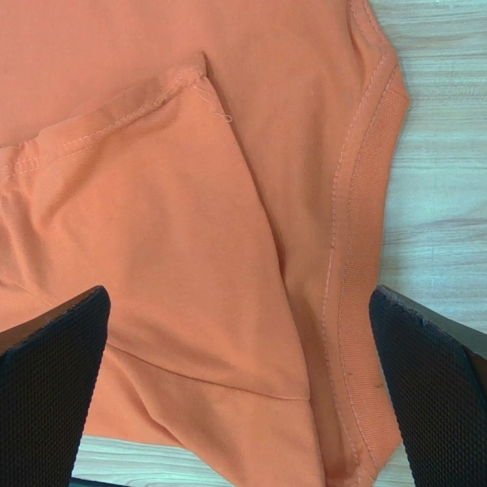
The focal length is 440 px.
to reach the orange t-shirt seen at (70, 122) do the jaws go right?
No
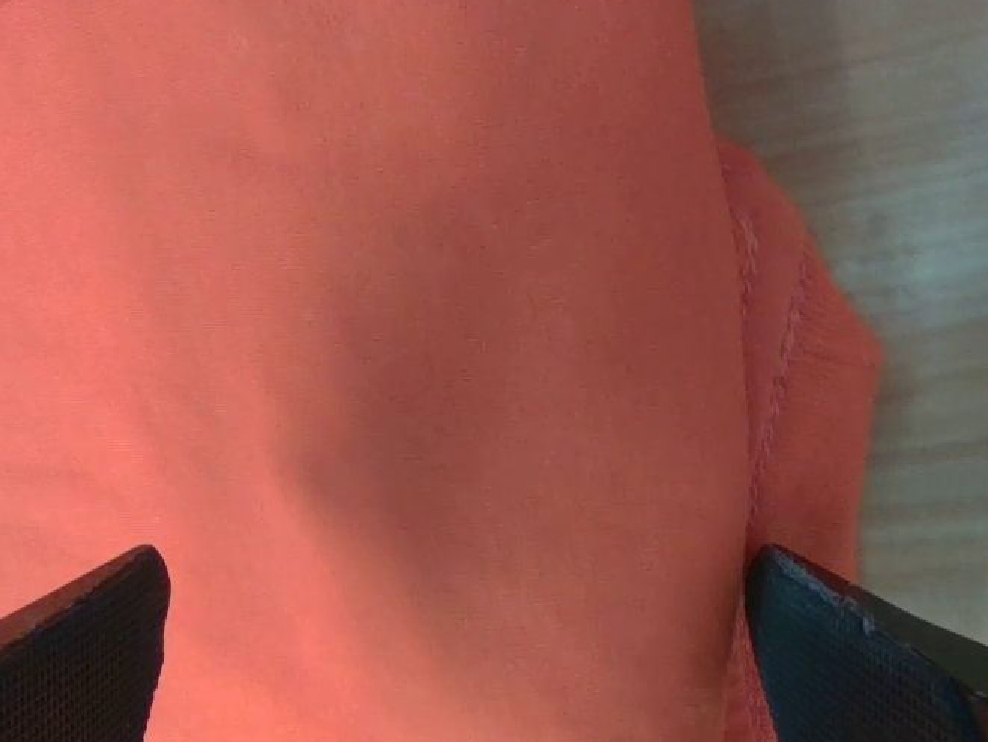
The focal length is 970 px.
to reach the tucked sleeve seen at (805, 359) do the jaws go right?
Yes
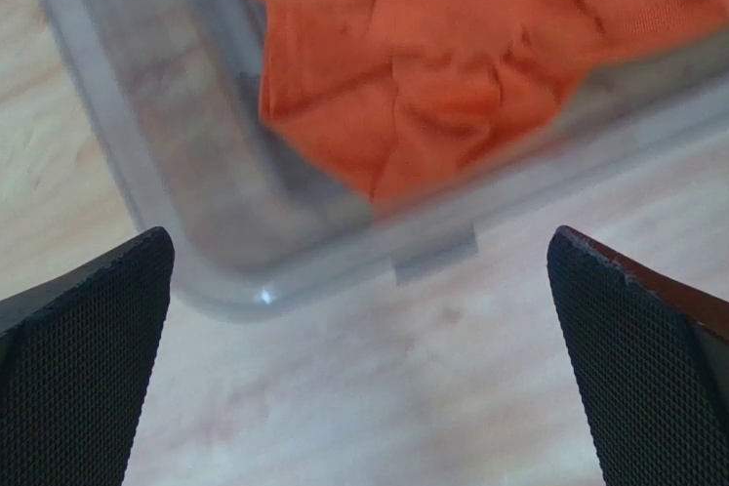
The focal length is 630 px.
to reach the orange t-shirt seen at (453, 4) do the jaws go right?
Yes
